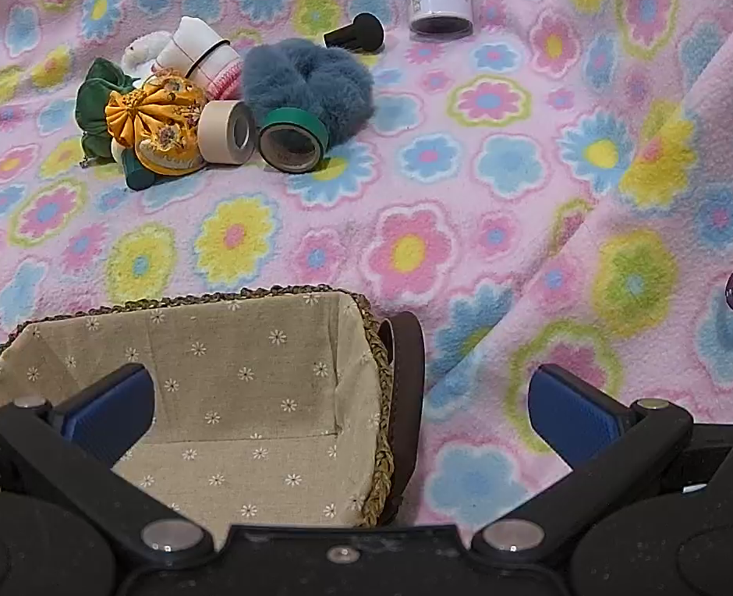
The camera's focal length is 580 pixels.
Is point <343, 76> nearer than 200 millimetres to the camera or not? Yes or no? No.
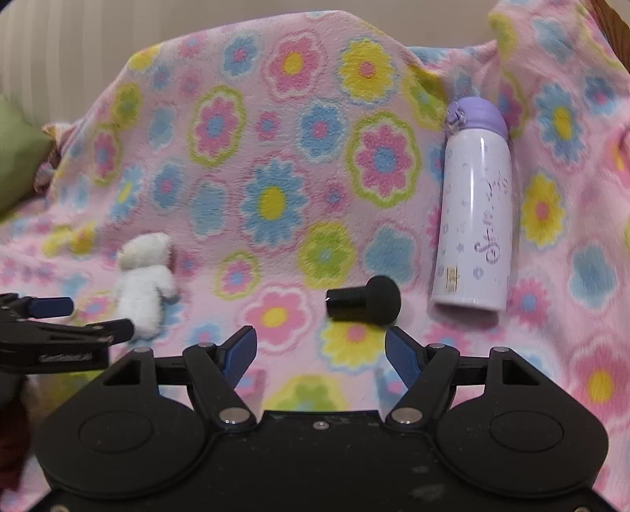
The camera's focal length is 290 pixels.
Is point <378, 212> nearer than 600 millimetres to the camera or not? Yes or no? Yes.
